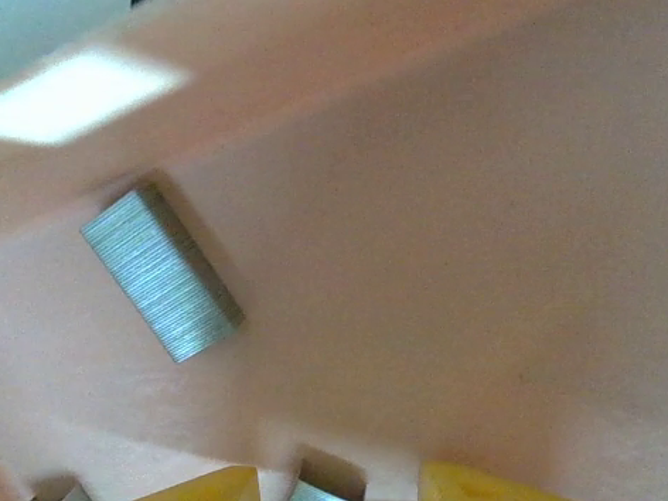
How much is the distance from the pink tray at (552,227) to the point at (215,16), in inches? 2.2 inches
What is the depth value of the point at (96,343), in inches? 3.8 inches
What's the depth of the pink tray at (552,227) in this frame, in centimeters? 8.1 centimeters
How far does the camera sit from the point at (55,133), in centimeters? 8.9 centimeters
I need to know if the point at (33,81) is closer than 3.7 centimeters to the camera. no
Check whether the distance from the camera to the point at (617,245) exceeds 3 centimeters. yes
